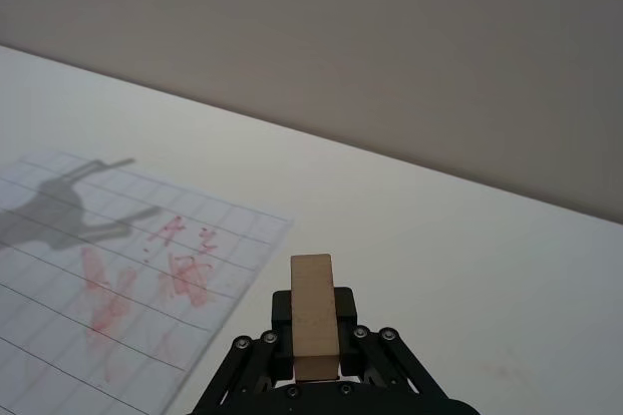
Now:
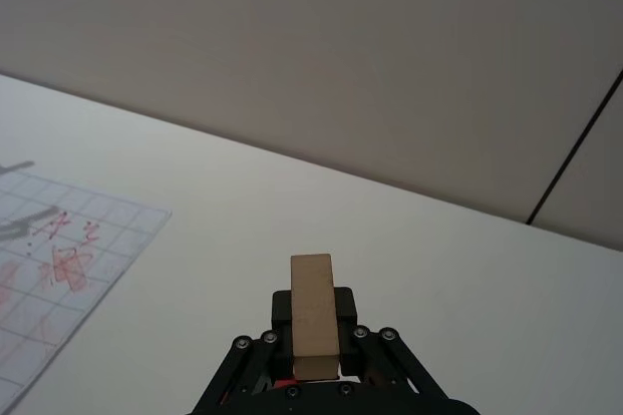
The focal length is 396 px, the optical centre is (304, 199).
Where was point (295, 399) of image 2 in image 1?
on the gripper
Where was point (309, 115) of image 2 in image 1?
[442, 114]
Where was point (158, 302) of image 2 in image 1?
hidden
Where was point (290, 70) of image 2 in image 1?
[426, 62]
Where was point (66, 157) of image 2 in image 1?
[176, 158]
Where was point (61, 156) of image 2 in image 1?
[171, 157]
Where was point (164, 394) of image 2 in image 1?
out of view
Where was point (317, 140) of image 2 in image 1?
[447, 143]
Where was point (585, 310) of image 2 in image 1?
out of view
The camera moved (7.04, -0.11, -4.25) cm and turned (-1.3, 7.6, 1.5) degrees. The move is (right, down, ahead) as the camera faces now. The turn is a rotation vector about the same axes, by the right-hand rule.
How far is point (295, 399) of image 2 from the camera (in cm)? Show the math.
Match in image 1: it moves with the camera, so can't triangulate
Estimated depth ~ 10.7 cm
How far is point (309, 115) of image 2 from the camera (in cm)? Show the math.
Match in image 1: (442, 114)
Lens distortion: small
Without the rotation = (442, 114) rotated by (1.3, -7.6, -1.5) degrees = (384, 105)
Shift in x = 384 - 309 = 75 px
Pixels from centre = 384 - 304 = 80 px
Depth = (focal length * move right - pixels from centre * move ahead) / shift = (396 * 7.04 - 80 * (-4.25)) / 75 = (2787.84 - (-340)) / 75 = 3127.84 / 75 = 41.7 cm
